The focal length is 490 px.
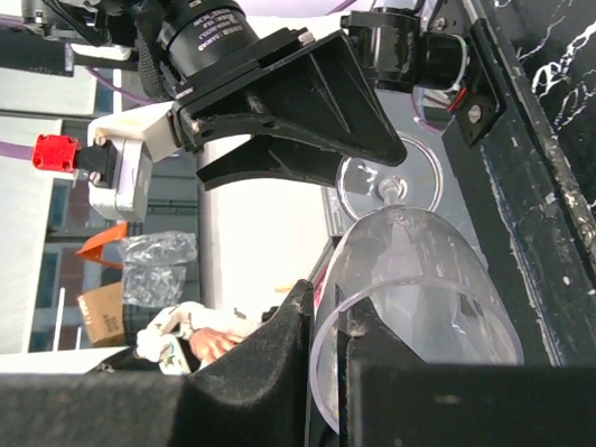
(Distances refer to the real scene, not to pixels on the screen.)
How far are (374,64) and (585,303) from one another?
306 mm

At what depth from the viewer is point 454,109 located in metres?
0.566

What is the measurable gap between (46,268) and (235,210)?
3.283 feet

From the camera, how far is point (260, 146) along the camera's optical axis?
0.330m

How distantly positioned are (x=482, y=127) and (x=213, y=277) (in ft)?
6.545

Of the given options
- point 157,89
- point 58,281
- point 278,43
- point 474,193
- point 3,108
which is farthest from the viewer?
point 3,108

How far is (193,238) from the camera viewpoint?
2.394 metres

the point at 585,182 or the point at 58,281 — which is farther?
the point at 58,281

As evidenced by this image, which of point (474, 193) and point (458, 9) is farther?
point (458, 9)

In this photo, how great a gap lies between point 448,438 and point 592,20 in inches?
17.87

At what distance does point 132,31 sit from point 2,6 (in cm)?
56.3

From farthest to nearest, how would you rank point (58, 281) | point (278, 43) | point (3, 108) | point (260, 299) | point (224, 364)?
point (3, 108)
point (58, 281)
point (260, 299)
point (278, 43)
point (224, 364)

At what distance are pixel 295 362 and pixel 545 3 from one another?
472mm

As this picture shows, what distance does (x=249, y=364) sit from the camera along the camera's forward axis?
82 millimetres

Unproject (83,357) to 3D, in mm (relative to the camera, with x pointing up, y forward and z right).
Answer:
(-598, 2257, -943)

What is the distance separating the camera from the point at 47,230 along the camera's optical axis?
8.922ft

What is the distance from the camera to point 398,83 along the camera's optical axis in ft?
1.694

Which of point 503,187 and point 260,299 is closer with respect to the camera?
point 503,187

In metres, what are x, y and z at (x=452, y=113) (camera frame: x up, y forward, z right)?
(0.133, 0.573, 0.187)

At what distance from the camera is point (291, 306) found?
0.379ft

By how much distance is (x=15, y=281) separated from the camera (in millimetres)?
2542

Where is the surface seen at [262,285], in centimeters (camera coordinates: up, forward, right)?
(-30.3, 241.9, -16.6)

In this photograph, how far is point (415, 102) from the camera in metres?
0.662
